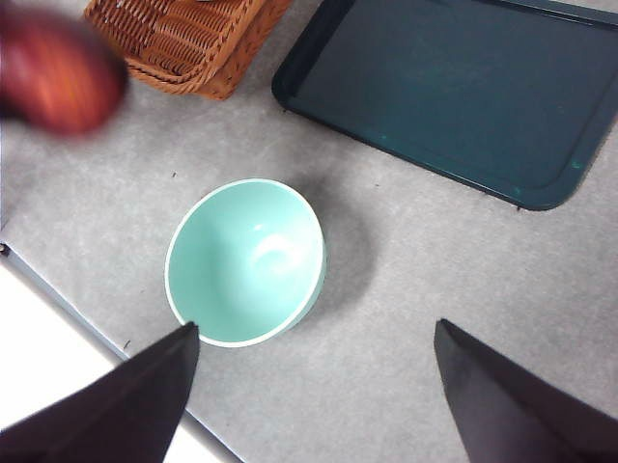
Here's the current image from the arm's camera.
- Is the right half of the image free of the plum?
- Yes
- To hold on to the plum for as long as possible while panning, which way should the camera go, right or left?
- Left
